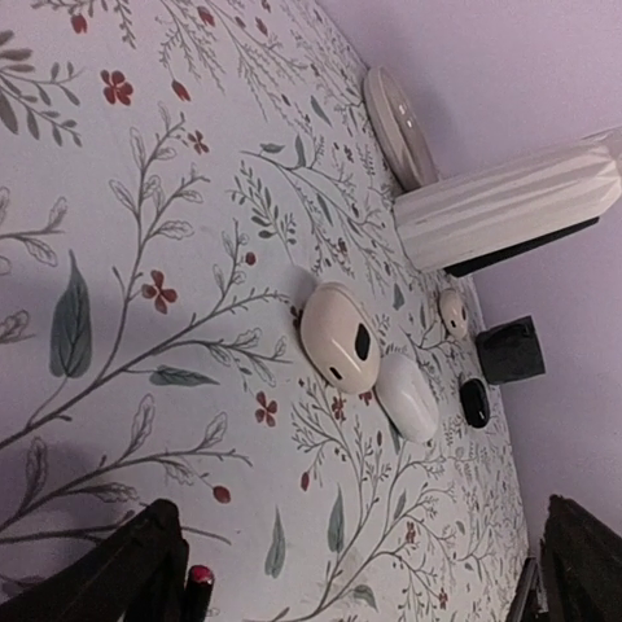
Horizontally, relative to the charging case at pixel x=474, y=402, is the white cases at pixel x=340, y=337 left or right in the picture? Return JSON.
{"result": "left"}

If a person carried the charging case at pixel x=474, y=402 to the white cases at pixel x=340, y=337, would they be moving it farther from the camera or closer to the camera? Return JSON.
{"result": "closer"}

